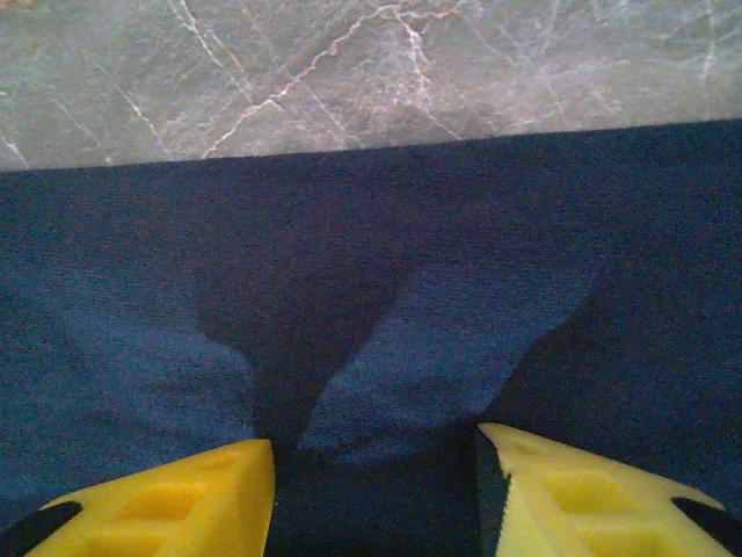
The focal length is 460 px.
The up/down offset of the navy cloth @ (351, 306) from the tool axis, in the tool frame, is 2.8 cm up.
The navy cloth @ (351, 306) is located 3.0 cm from the end effector's fingertips.
